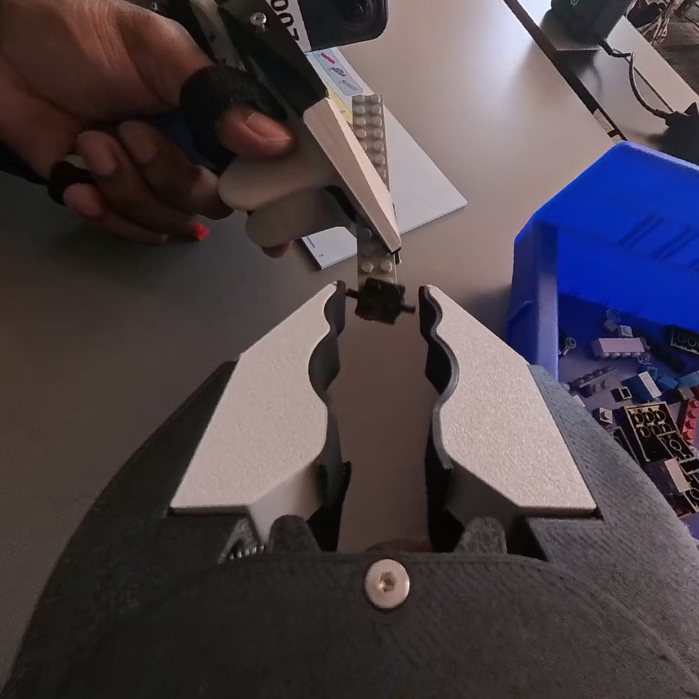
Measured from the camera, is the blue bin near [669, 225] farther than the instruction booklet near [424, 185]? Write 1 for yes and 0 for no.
0

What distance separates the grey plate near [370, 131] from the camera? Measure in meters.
0.176 meters

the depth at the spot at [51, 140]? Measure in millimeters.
177 millimeters

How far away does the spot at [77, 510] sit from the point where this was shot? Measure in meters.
0.178 meters

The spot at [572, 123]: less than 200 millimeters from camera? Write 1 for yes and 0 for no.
0

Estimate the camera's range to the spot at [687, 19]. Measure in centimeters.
229.4 centimeters

